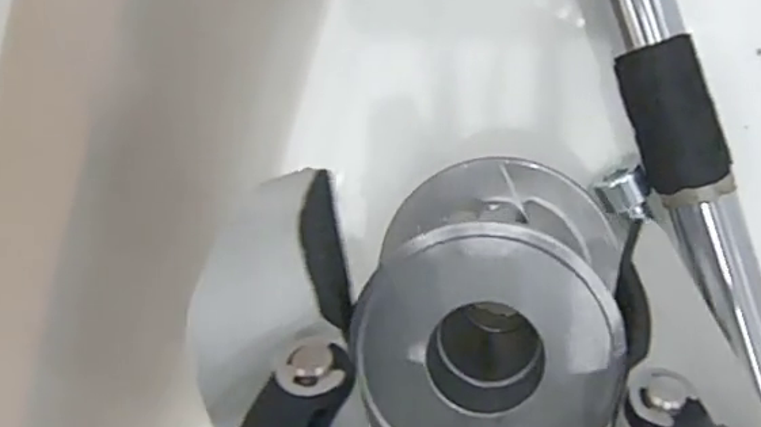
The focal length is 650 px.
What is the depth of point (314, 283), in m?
0.104
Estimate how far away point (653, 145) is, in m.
0.145
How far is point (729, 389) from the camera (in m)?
0.096
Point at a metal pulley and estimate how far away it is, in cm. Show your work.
Location: (482, 355)
Edge pixels: (354, 321), (620, 321)
Size in the image = 620 − 354 = 266 px
Actual size ≈ 4.4 cm
Depth = focal length × actual size / size in the image = 650 × 4.4 / 266 = 10.8 cm
